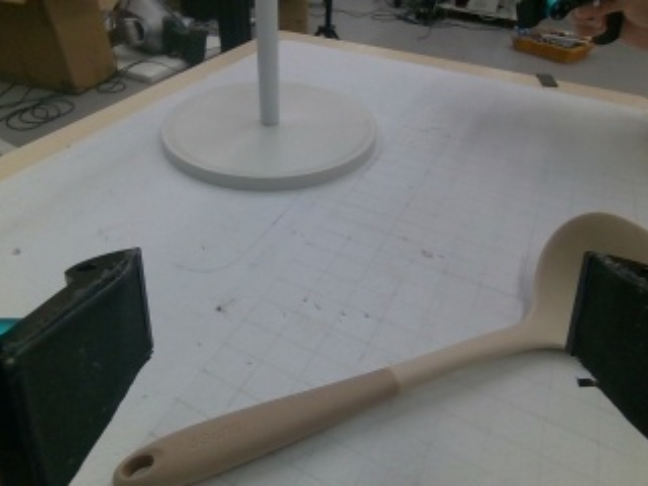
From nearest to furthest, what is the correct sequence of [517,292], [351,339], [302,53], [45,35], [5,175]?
[351,339] < [517,292] < [5,175] < [302,53] < [45,35]

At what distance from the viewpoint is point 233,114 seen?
0.445m

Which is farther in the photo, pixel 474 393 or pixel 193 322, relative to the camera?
pixel 193 322

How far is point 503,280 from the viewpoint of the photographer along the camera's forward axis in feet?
0.971

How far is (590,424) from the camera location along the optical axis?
0.719ft

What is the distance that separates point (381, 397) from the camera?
213 millimetres

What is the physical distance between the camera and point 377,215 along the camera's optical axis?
0.345 metres

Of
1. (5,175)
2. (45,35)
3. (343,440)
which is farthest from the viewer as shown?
(45,35)

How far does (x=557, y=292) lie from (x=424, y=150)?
20.4 centimetres

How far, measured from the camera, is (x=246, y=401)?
219 millimetres

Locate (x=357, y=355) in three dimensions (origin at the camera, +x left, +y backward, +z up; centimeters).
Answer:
(-1.8, -24.4, -6.2)

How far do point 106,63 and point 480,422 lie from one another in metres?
2.330

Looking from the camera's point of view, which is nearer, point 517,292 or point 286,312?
point 286,312

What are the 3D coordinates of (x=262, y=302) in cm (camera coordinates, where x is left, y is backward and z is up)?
(3.8, -27.0, -3.7)

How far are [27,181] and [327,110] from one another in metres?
0.287

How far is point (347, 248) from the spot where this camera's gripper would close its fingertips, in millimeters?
201

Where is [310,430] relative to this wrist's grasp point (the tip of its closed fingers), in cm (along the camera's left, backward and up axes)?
(1.4, -8.8, -8.0)

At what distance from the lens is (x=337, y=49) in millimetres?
667

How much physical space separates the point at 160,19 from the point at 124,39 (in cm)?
23.8

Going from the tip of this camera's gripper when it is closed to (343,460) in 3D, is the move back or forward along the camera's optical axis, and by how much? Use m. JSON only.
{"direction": "forward", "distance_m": 0.086}

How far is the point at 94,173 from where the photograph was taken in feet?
1.227

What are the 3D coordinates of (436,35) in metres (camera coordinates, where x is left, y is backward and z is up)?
(-0.688, -2.693, 1.274)

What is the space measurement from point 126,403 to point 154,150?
26.3 centimetres

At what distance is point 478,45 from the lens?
2.564 metres

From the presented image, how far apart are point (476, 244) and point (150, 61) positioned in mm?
2273

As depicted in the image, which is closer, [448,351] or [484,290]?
[448,351]

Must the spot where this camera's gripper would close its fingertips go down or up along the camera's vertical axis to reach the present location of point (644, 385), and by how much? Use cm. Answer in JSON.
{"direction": "down", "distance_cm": 1.8}
